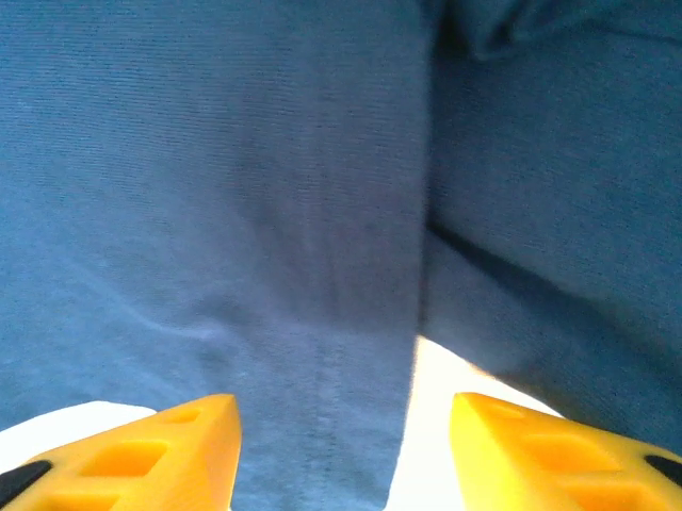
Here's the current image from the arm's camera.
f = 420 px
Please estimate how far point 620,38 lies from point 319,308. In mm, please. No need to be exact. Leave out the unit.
77

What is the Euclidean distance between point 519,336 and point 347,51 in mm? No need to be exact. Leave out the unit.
64

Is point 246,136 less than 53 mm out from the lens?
No.

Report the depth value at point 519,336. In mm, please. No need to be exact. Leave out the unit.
84

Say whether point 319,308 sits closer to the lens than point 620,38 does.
No.

